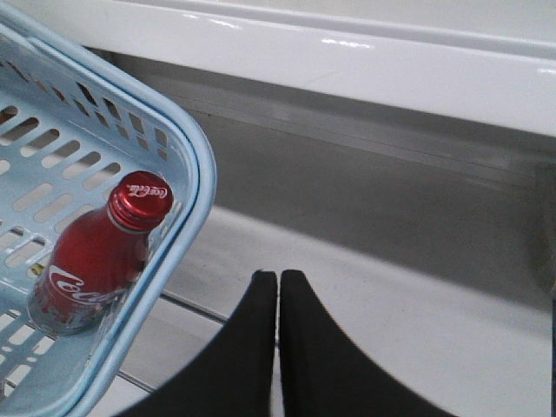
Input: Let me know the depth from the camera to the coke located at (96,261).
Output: 23.7 centimetres
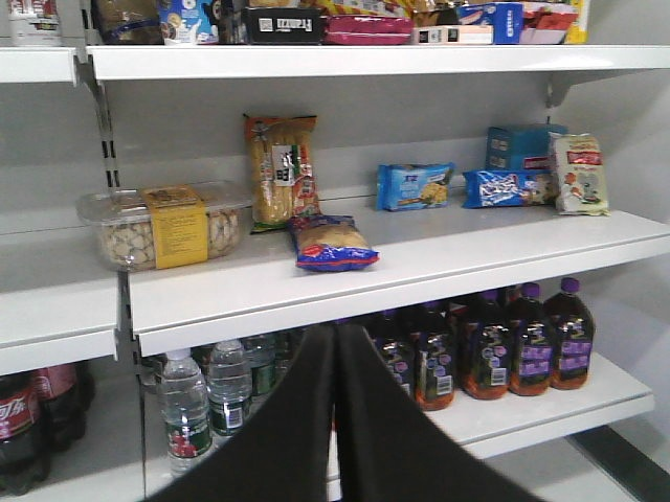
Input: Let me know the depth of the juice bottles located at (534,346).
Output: 91.7 centimetres
